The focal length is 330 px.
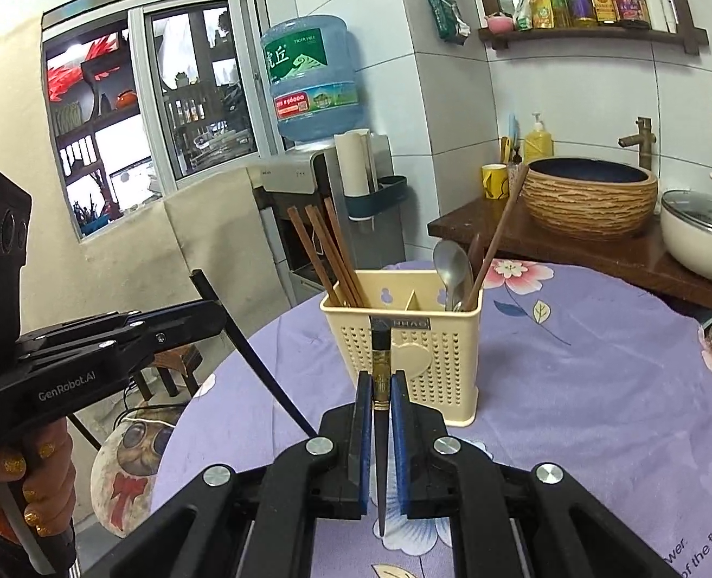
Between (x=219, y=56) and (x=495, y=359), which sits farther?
(x=219, y=56)

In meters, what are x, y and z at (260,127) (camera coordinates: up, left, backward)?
(0.563, 0.342, -1.038)

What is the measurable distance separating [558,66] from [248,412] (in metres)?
1.210

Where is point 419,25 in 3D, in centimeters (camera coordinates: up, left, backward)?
(72.3, -16.0, -69.3)

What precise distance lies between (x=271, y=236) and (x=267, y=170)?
0.822 feet

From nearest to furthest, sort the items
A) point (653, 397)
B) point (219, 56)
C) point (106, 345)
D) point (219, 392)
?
1. point (106, 345)
2. point (653, 397)
3. point (219, 392)
4. point (219, 56)

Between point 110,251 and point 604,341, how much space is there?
3.870ft

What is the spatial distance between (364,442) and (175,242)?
104.2 centimetres

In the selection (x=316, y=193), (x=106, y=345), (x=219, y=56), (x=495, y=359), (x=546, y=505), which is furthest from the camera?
(x=219, y=56)

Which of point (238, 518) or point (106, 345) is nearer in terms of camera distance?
point (238, 518)

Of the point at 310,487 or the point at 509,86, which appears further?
the point at 509,86

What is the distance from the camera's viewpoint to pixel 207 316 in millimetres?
157

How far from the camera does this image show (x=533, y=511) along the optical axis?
58 mm

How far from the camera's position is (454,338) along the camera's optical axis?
265 mm

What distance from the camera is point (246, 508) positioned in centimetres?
6.5

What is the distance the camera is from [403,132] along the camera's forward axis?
0.885 metres

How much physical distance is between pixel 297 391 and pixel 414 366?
19.3 centimetres

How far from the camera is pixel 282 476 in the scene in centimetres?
6.7

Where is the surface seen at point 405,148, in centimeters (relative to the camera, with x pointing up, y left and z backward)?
(41.3, -14.1, -91.2)

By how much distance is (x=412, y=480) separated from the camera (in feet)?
0.230

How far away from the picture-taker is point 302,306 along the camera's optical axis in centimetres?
61.6

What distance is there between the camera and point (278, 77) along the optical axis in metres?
0.791

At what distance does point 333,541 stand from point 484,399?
226 mm
